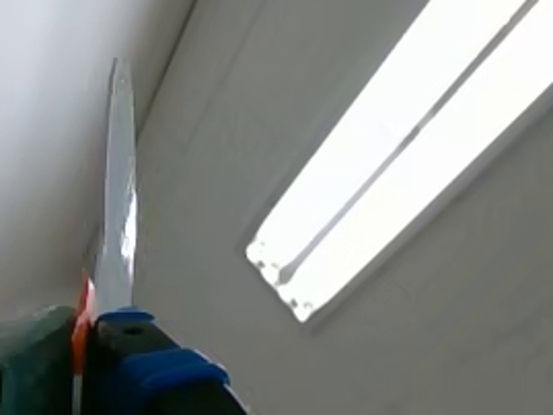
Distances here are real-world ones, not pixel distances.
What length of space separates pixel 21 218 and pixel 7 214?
69mm

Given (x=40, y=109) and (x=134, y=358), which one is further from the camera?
(x=40, y=109)

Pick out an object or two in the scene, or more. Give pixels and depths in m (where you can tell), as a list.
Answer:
- long lamp (459, 77): 1.532 m
- thin flat strip (118, 177)

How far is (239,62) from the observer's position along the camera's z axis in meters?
1.903

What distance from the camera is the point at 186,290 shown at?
7.989 feet

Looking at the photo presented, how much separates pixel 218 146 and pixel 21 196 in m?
0.548

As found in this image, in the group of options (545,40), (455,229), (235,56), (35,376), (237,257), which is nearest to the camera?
(35,376)

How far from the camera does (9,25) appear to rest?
62.11 inches

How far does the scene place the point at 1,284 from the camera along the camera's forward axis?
245.0 cm

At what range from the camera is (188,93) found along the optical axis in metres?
2.070

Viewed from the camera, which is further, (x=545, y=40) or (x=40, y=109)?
(x=40, y=109)

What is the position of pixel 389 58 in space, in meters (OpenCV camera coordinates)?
(0.208, -0.278, 1.620)

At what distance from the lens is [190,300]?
96.38 inches

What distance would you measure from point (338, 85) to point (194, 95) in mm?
470

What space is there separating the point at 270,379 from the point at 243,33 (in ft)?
3.243

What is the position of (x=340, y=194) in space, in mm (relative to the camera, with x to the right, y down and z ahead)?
(136, -26, 1840)

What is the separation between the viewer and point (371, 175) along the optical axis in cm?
175.8

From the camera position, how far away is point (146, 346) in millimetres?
109
